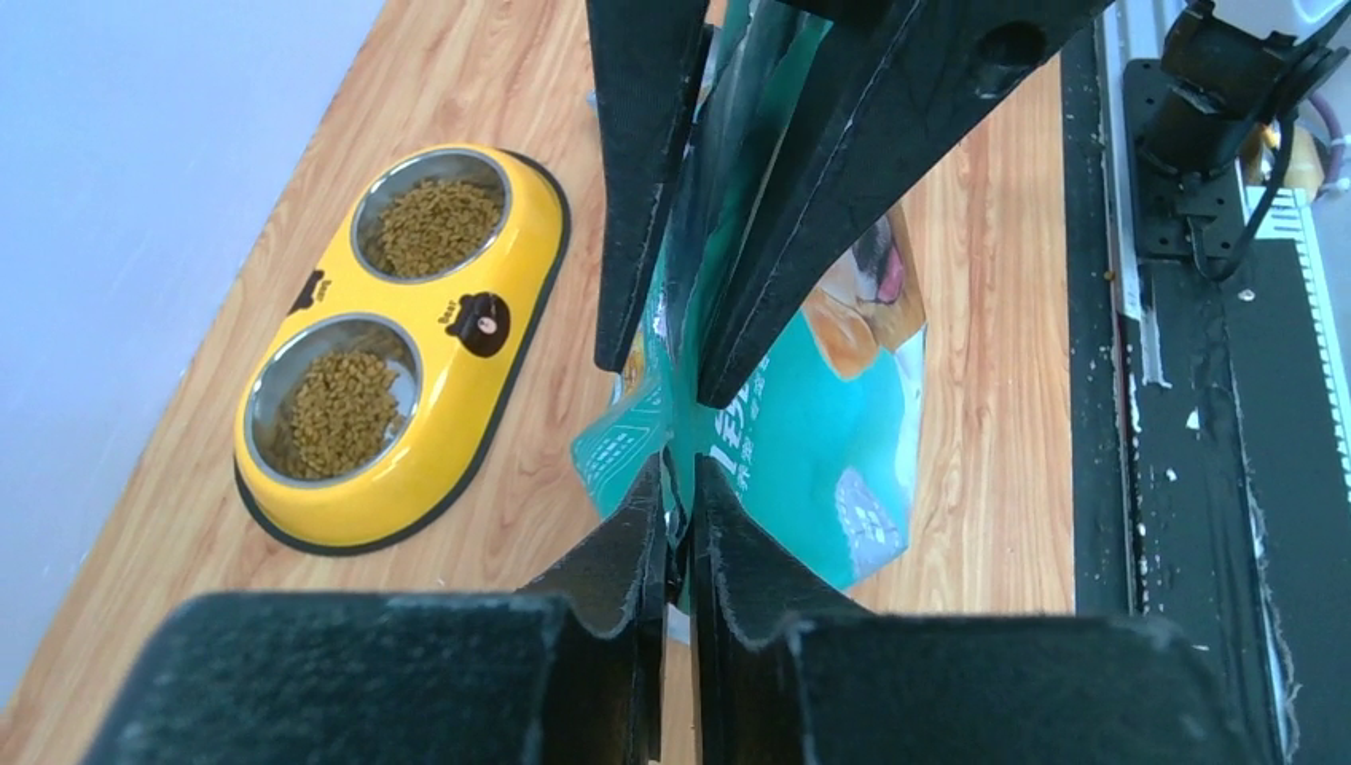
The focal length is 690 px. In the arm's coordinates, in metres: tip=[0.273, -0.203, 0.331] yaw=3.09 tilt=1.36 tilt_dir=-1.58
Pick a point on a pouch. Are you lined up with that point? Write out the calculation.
Pouch: at (830, 445)
Spot straight below the gripper: (779, 641)
Error right in the image ≈ 0.034 m
Error up in the image ≈ 0.031 m
Image right, in the arm's axes = (cos(yaw), sin(yaw)) = (cos(3.09), sin(3.09)) = (-0.999, 0.052)
Image up, in the arm's axes = (-sin(yaw), cos(yaw)) = (-0.052, -0.999)
Move = error right * image right + error up * image up = 0.034 * (-0.999, 0.052) + 0.031 * (-0.052, -0.999) = (-0.036, -0.029) m
New position = tip + move = (0.273, -0.203) + (-0.036, -0.029) = (0.237, -0.232) m
Length of the move = sqrt((-0.036)^2 + (-0.029)^2) = 0.046 m
Lined up (within 0.02 m)? 0.046 >= 0.02, so no
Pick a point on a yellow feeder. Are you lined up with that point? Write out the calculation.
Yellow feeder: at (478, 373)
Spot straight below the gripper: (779, 641)
Error right in the image ≈ -0.210 m
Error up in the image ≈ 0.187 m
Image right, in the arm's axes = (cos(yaw), sin(yaw)) = (cos(3.09), sin(3.09)) = (-0.999, 0.052)
Image up, in the arm's axes = (-sin(yaw), cos(yaw)) = (-0.052, -0.999)
Move = error right * image right + error up * image up = -0.210 * (-0.999, 0.052) + 0.187 * (-0.052, -0.999) = (0.200, -0.198) m
New position = tip + move = (0.273, -0.203) + (0.200, -0.198) = (0.473, -0.401) m
Length of the move = sqrt(0.200^2 + (-0.198)^2) = 0.281 m
Lined up (within 0.02 m)? 0.281 >= 0.02, so no
